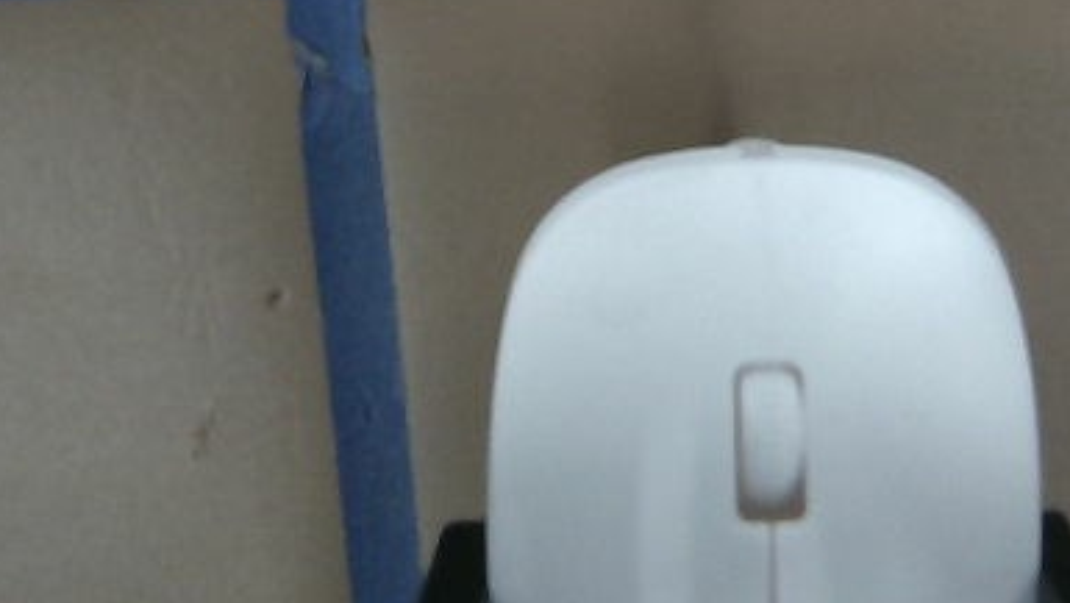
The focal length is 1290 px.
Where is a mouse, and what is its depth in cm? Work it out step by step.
Position in the image: (765, 546)
Edges: (490, 461), (1038, 461)
Size in pixels = 1038 - 490 = 548 px
Real size: about 5.6 cm
Depth = focal length * real size / size in pixels = 1290 * 5.6 / 548 = 13.2 cm
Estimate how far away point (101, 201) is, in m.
0.168
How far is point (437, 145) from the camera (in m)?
0.168
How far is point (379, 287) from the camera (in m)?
0.171
